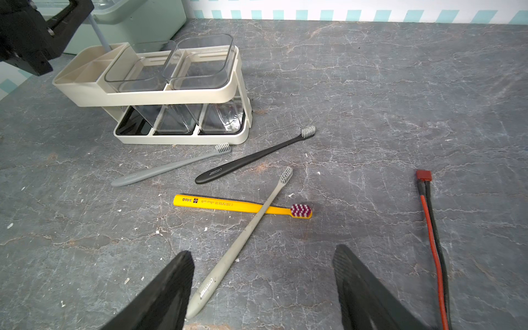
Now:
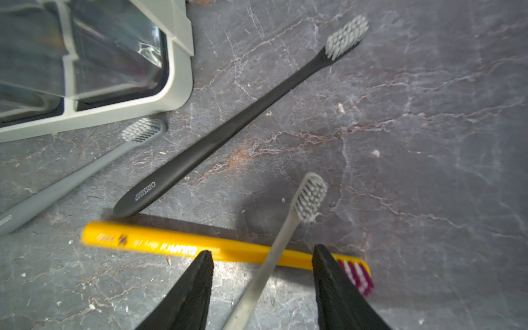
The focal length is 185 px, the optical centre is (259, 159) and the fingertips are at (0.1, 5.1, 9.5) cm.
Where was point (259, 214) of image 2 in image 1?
[266, 191]
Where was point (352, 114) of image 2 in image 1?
[310, 157]
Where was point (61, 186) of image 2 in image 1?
[170, 165]
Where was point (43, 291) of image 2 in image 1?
[128, 220]
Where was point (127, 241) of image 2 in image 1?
[197, 201]
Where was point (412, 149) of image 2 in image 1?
[332, 173]
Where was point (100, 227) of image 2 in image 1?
[185, 195]
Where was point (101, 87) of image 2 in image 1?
[211, 129]
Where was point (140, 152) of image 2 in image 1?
[215, 158]
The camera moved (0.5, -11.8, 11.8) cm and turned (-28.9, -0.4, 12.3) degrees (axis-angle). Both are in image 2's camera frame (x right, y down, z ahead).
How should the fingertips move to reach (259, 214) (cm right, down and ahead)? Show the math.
Same point in image 1: (266, 191)
Lens distortion: small
Corrected for the turn = (266, 191) rotated by (28.9, 0.4, -12.3) degrees = (264, 93)
Parallax in y = 93 - 214 = -121 px
Pixels from centre = 93 - 159 = -66 px
Depth = (focal length * move down - pixels from centre * move ahead) / parallax = (185 * (-11.8) - (-66) * 11.8) / (-121) = (-2183 - (-778.8)) / (-121) = -1404.2 / (-121) = 11.6 cm
Right of the camera ≈ 0.0 cm
Down from the camera ≈ 3.2 cm
From the fingertips = (right, down, depth) - fingertips = (0.0, 3.2, 11.6) - (0.1, 5.1, 9.5) = (-0.1, -1.9, 2.1) cm
Is that point where the fingertips would close? no
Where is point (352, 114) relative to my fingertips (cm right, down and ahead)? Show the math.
Same point in image 1: (310, 157)
Lens distortion: small
Corrected for the turn = (310, 157) rotated by (28.9, 0.4, -12.3) degrees = (307, 41)
Parallax in y = 41 - 114 = -73 px
Pixels from centre = 41 - 159 = -118 px
Depth = (focal length * move down - pixels from centre * move ahead) / parallax = (185 * (-11.8) - (-118) * 11.8) / (-73) = (-2183 - (-1392.4)) / (-73) = -790.6 / (-73) = 10.8 cm
Right of the camera = (x - centre x) * depth / focal length = (352 - 259) * 10.8 / 185 = 5.4 cm
Down from the camera = (y - centre y) * depth / focal length = (114 - 159) * 10.8 / 185 = -2.6 cm
From the fingertips = (right, down, depth) - fingertips = (5.4, -2.6, 10.8) - (0.1, 5.1, 9.5) = (5.3, -7.7, 1.3) cm
Is that point where the fingertips would close? no
